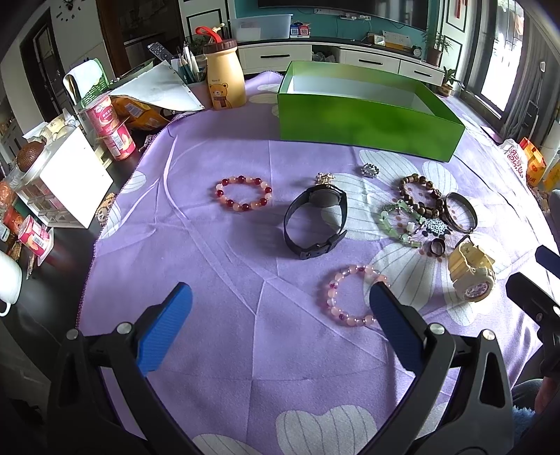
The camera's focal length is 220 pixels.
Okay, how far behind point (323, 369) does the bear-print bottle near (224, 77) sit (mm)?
About 181 millimetres.
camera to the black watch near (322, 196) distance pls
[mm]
About 204 millimetres.
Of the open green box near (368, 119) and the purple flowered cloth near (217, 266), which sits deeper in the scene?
The open green box.
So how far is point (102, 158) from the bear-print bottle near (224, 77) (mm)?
About 283 millimetres.
